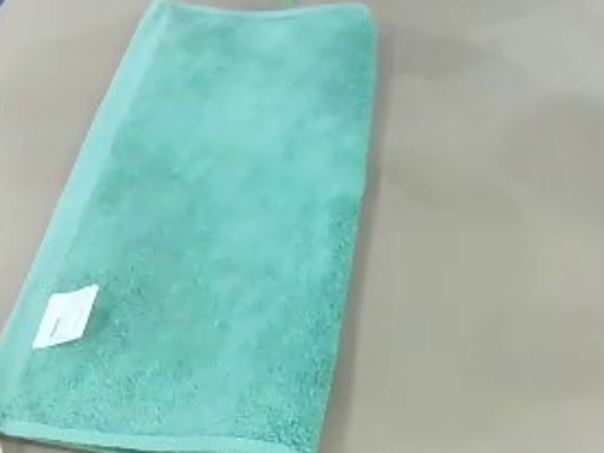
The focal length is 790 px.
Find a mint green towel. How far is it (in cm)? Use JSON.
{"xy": [208, 204], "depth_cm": 43.5}
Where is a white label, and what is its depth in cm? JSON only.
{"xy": [68, 311], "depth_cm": 39.4}
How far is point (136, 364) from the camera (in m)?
0.379
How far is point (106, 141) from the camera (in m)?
0.467
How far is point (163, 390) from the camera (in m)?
0.370
